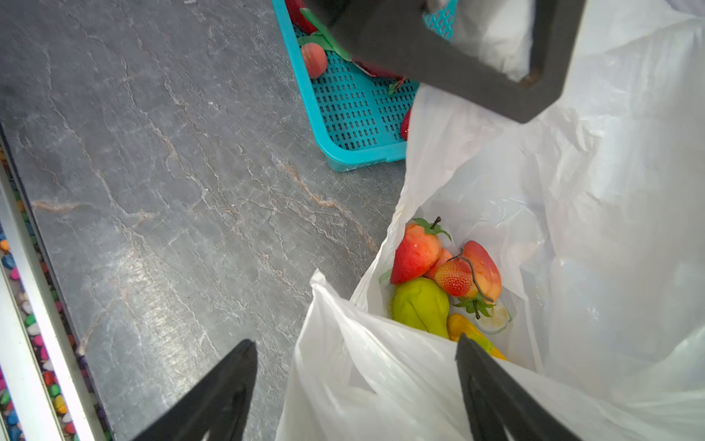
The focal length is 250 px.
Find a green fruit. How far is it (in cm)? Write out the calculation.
Pixel: (419, 302)
Edge pixels: (394, 294), (448, 312)
Size in the image = sqrt((448 - 394)^2 + (312 - 294)^2) = 57 px
Real size ≈ 5.7 cm
Depth = focal length * real size / size in the image = 250 * 5.7 / 57 = 25.0 cm
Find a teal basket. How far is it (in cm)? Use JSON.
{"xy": [356, 115], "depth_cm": 37.2}
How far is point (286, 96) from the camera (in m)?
0.35
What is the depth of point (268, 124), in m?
0.34
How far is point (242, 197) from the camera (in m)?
0.30
